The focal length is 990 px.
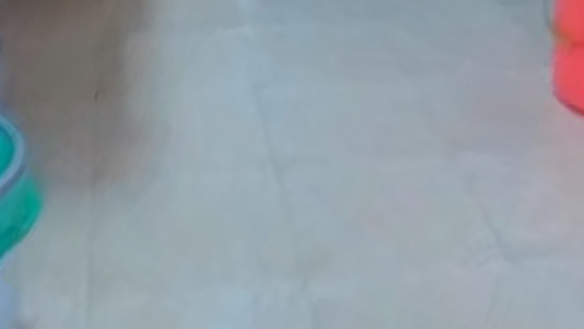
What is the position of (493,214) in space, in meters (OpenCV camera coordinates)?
(0.300, 0.075, 1.476)

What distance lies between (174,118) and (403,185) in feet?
1.580

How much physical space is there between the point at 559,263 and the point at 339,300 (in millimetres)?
356

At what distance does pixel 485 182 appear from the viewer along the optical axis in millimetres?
1521

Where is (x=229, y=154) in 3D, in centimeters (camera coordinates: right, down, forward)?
(-10.4, -1.7, 163.7)

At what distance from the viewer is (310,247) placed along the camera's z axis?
54.05 inches

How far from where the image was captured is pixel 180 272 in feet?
4.312

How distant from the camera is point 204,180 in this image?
5.023 ft

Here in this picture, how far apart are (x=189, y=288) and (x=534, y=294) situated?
19.65 inches

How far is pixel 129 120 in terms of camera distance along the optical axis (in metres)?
1.813

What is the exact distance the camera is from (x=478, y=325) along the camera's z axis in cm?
131.3

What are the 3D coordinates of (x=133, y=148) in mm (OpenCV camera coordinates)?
(-291, -30, 1810)

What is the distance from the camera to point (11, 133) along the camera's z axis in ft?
3.948

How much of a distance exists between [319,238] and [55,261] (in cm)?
39.0

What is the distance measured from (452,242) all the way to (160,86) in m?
0.657

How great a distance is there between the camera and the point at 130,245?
1.377 meters

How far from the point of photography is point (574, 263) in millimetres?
1466

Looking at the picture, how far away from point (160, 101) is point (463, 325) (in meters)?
0.759
